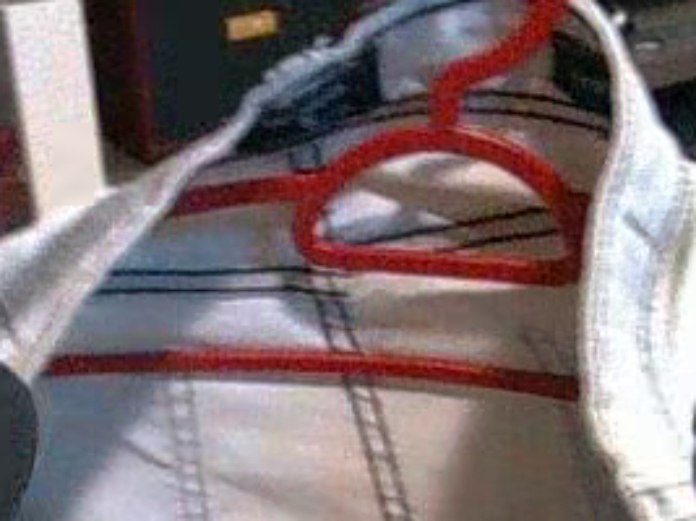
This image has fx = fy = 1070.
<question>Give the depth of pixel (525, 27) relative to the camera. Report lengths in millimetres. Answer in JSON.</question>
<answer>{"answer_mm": 235}</answer>
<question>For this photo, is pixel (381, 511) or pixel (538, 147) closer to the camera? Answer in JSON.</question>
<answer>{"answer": "pixel (538, 147)"}</answer>
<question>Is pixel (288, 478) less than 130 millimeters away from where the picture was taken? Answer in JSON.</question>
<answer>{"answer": false}</answer>
